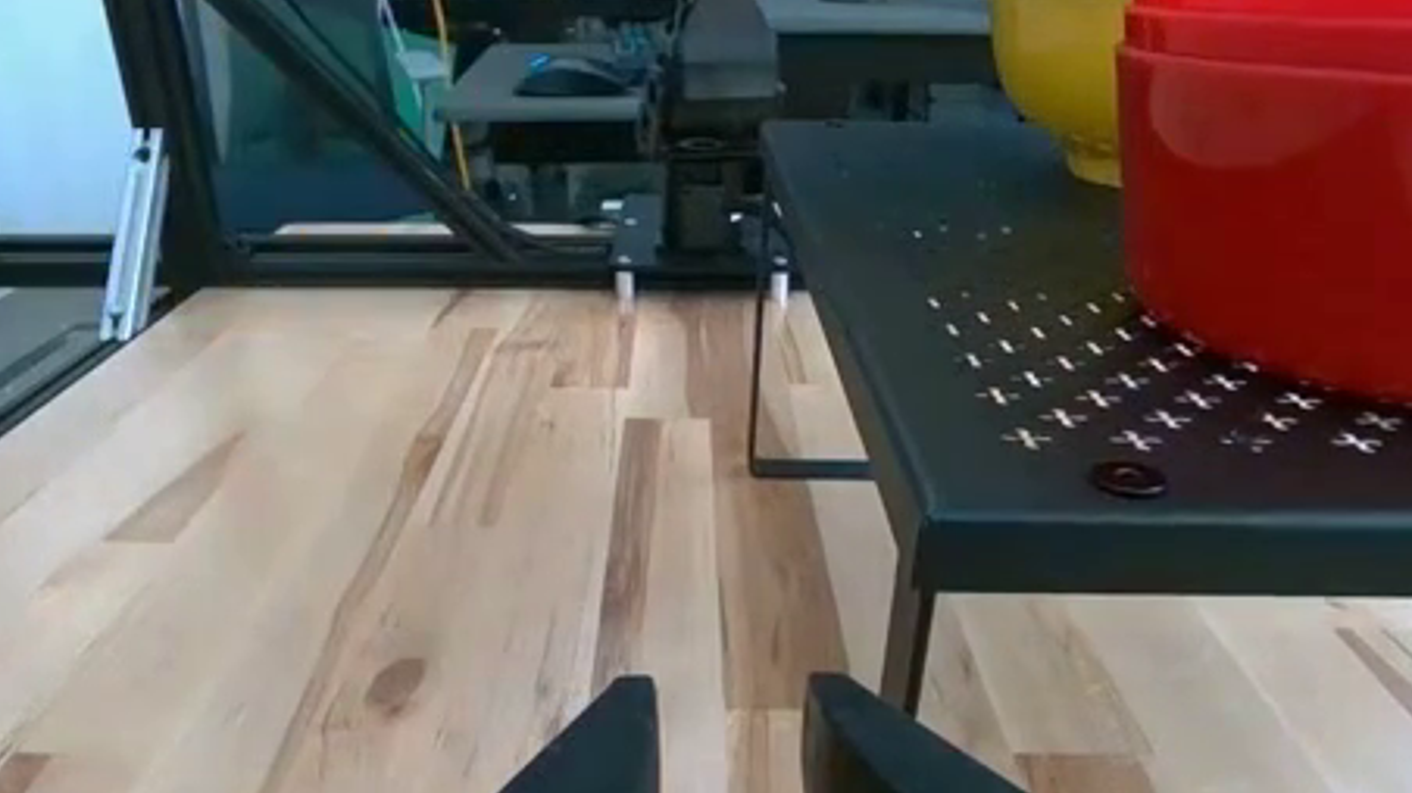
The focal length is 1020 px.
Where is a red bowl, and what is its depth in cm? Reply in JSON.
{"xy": [1379, 213], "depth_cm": 14.0}
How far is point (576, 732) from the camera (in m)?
0.09
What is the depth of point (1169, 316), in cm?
18.3
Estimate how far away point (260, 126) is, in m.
0.77
